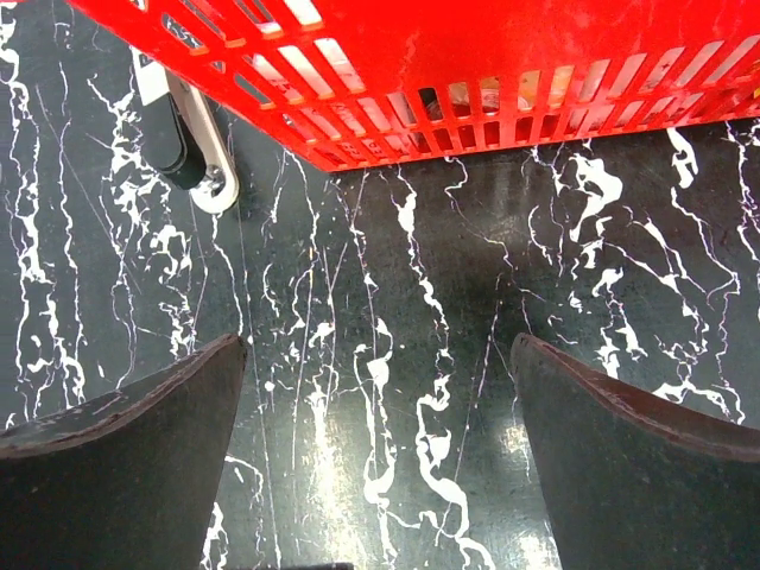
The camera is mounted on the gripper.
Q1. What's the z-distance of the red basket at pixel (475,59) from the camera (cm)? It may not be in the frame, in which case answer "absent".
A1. 19.4

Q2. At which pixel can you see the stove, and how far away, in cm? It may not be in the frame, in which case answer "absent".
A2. absent

